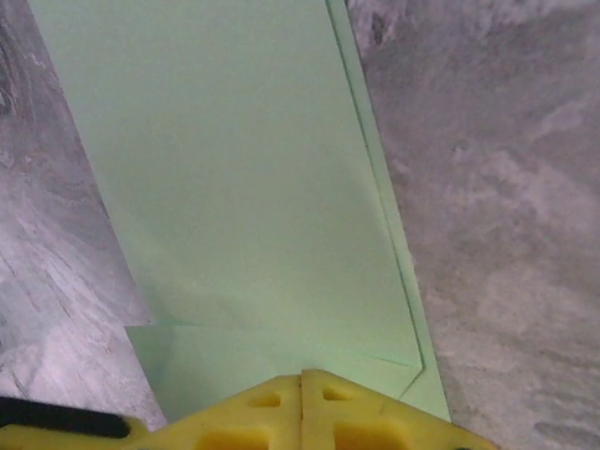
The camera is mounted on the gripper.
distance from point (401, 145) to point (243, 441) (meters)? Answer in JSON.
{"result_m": 0.049}
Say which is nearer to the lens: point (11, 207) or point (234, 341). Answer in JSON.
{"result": "point (234, 341)"}
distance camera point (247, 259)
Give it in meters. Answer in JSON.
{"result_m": 0.096}
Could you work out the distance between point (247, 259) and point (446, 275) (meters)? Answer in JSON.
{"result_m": 0.045}
